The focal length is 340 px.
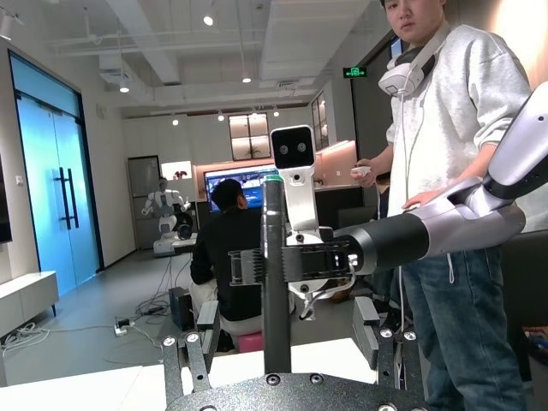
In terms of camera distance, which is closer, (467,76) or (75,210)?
(467,76)

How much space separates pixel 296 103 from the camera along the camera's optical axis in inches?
252.41

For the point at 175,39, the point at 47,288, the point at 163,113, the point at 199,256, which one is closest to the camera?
the point at 199,256

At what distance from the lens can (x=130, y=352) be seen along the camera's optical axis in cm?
259.6

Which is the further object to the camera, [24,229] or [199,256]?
[24,229]

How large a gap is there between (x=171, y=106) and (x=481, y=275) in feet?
20.894

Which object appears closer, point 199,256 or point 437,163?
point 437,163

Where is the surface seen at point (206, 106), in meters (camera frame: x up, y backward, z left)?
(1.920, -6.375, 1.258)

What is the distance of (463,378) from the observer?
91.5cm

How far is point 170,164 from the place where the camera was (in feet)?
20.735

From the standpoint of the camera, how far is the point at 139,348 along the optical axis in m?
2.637

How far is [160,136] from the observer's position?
636.8 cm

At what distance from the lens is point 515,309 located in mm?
1489

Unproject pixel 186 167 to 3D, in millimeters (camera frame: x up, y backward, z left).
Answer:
(762, -6331, 1633)

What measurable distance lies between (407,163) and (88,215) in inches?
193.68

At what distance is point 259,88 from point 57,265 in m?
4.414

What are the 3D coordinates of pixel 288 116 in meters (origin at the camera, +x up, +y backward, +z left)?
(1.734, -6.420, -0.300)

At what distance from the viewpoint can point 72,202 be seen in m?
4.443

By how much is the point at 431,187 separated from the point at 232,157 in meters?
5.720

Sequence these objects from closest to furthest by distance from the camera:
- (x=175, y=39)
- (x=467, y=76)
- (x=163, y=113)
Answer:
(x=467, y=76), (x=175, y=39), (x=163, y=113)

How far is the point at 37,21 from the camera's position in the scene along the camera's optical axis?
3955 millimetres

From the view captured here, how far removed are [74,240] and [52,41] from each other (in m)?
2.555

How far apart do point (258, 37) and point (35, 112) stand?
2961mm
